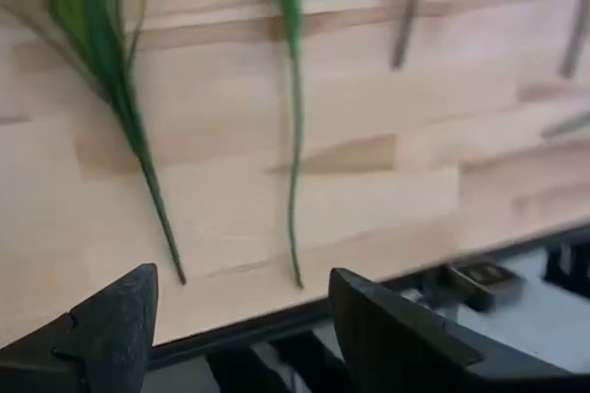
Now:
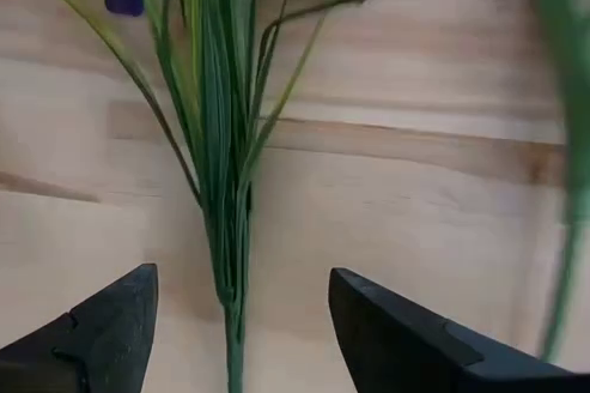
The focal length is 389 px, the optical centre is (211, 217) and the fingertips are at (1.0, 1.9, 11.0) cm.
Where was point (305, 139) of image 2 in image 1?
[159, 41]
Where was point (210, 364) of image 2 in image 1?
[137, 199]
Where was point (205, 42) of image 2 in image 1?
out of view
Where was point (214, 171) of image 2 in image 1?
[107, 67]
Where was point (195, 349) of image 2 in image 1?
[125, 193]
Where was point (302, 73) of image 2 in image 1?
out of view
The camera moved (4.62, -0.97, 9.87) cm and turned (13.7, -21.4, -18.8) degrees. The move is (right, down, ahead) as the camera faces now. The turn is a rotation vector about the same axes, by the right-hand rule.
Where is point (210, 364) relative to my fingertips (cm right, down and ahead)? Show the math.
Match in image 1: (137, 199)
Lens distortion: small
Without the rotation = (137, 199) rotated by (-13.7, 21.4, 18.8) degrees = (276, 293)
Parallax in y = 293 - 364 = -71 px
Pixels from centre = 293 - 217 = 76 px
Depth = (focal length × move down - pixels from centre × move ahead) / parallax = (389 × (-0.97) - 76 × 9.87) / (-71) = (-377.33 - 750.12) / (-71) = -1127.45 / (-71) = 15.9 cm
Right of the camera = (x - centre x) × depth / focal length = (210 - 211) × 15.9 / 389 = 0.0 cm
Down from the camera = (y - centre y) × depth / focal length = (364 - 217) × 15.9 / 389 = 6.0 cm
From the fingertips = (right, down, depth) - fingertips = (0.0, 6.0, 15.9) - (1.0, 1.9, 11.0) = (-1.0, 4.1, 4.9) cm
Between the fingers? no
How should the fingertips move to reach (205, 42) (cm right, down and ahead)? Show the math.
Match in image 1: out of view, so can't triangulate
Estimated depth ≈ 14.4 cm
Right of the camera = (x - centre x) × depth / focal length = (205 - 211) × 14.4 / 389 = -0.2 cm
Down from the camera = (y - centre y) × depth / focal length = (42 - 217) × 14.4 / 389 = -6.5 cm
From the fingertips = (right, down, depth) - fingertips = (-0.2, -6.5, 14.4) - (1.0, 1.9, 11.0) = (-1.2, -8.4, 3.4) cm
Between the fingers? no
